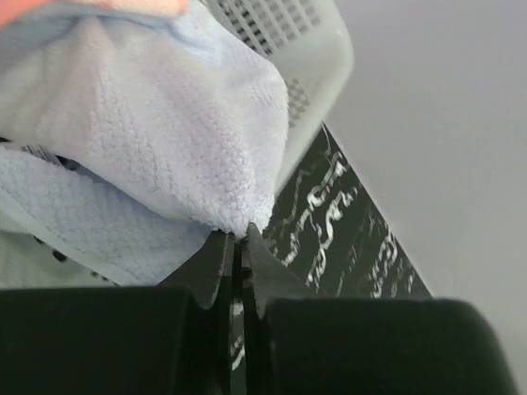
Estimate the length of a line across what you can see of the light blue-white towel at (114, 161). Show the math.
Physical size ≈ 12.6 cm
Endpoints: (114, 11), (114, 280)
Size in pixels = 280 - 11 = 269 px
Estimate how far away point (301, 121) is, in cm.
28.9
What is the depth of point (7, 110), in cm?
19.1
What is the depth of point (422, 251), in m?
0.566
